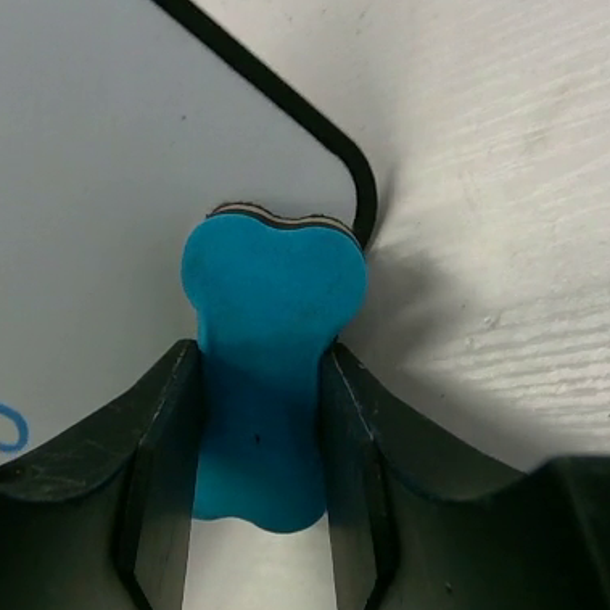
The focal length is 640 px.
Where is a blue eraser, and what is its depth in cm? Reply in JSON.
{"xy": [274, 285], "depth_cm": 13.5}
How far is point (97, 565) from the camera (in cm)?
5.9
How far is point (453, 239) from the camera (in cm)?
14.6
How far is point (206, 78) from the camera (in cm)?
13.7
